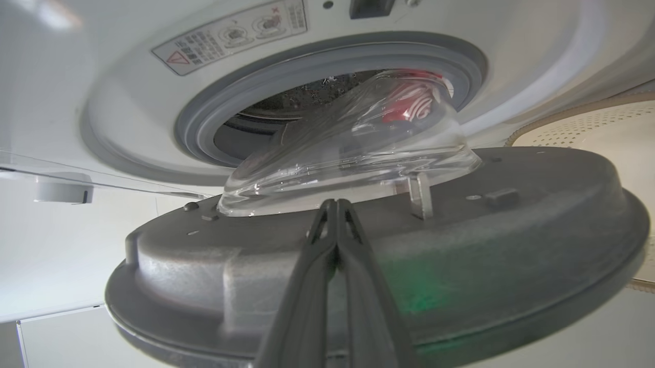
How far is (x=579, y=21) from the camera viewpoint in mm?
150

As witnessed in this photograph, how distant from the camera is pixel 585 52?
180 mm

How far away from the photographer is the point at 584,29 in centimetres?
15.7

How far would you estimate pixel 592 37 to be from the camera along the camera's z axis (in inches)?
6.36

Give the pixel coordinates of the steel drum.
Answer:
[286,99]

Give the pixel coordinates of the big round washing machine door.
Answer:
(511, 214)

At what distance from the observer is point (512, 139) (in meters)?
0.385
